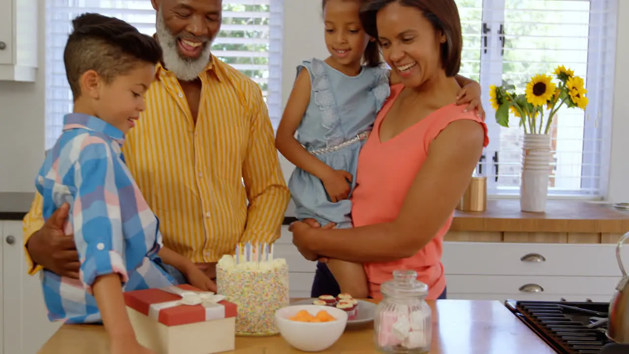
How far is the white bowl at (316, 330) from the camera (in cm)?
130.4
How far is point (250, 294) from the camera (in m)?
1.390
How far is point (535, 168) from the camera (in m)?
3.256
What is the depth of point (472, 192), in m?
3.236
